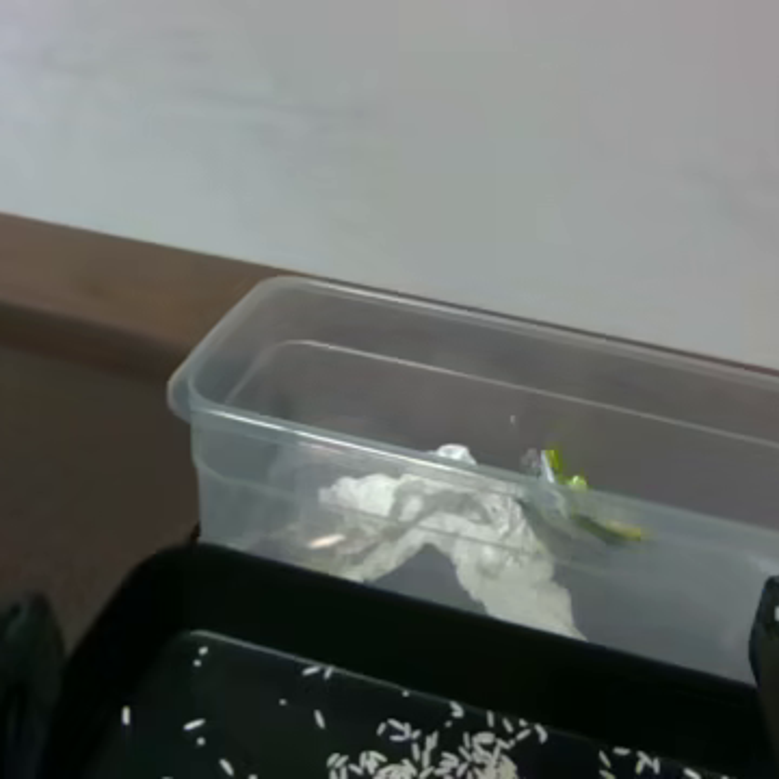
The axial distance from the jaws to the black tray at [241, 641] is 0.142m.
The lateral offset of the black tray at [241, 641] from the gripper fingertips is 0.062m to the left.
